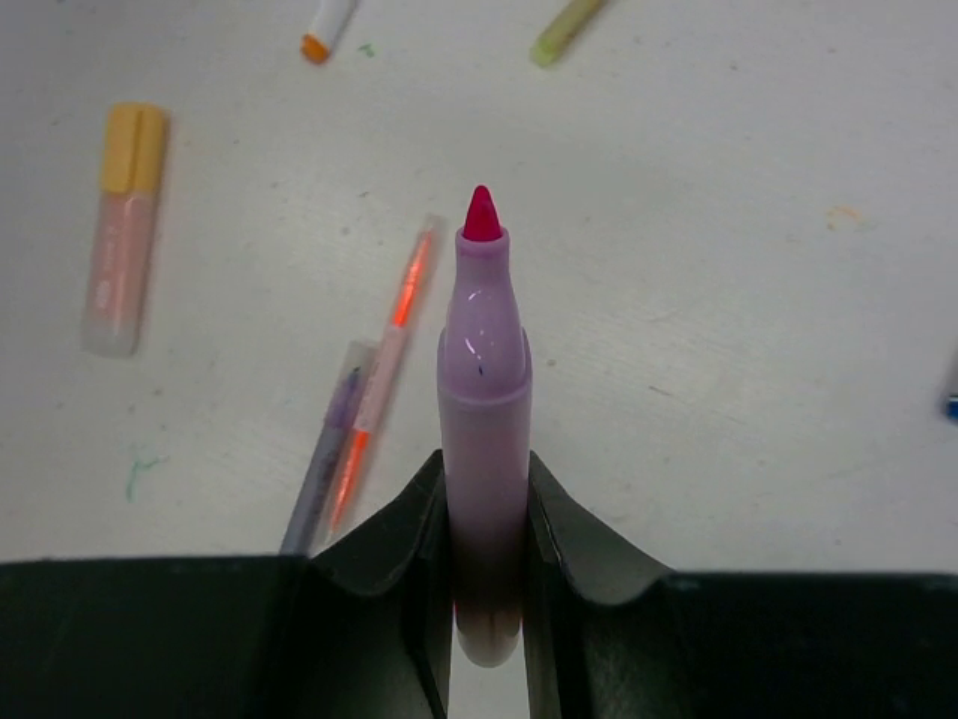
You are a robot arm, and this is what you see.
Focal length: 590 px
I need the length of the orange highlighter at (135, 150). I need it in cm.

close to 11.7 centimeters

What depth would a depth sensor at the camera report for the orange highlighter at (135, 150), in cm?

Roughly 26.6 centimeters.

